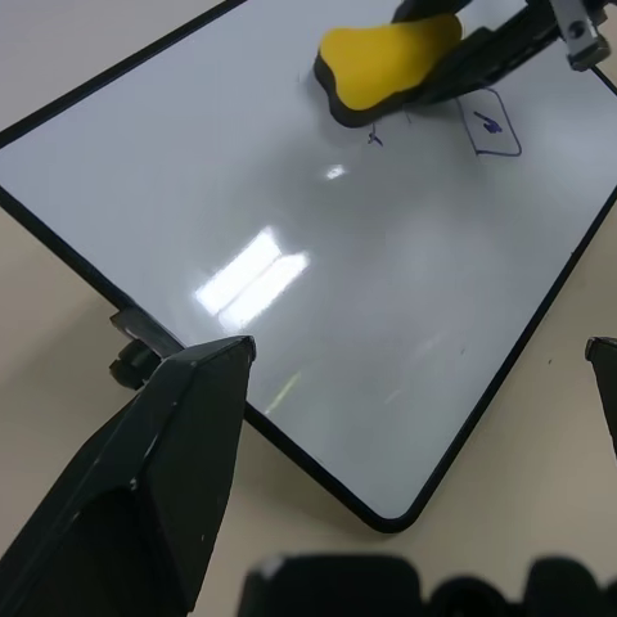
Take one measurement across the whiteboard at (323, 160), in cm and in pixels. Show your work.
Real span ~ 19.3 cm
Edge pixels: (176, 35), (528, 336)
Apparent span = sqrt((528 - 176)**2 + (336 - 35)**2) = 463 px
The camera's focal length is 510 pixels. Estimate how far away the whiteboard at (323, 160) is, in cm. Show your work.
Distance = focal length * real span / apparent span = 510 * 19.3 / 463 = 21.3 cm
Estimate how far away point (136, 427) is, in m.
0.064
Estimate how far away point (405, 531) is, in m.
0.192
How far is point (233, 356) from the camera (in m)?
0.093
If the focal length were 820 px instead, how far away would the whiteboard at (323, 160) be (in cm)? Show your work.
Distance = focal length * real span / apparent span = 820 * 19.3 / 463 = 34.2 cm
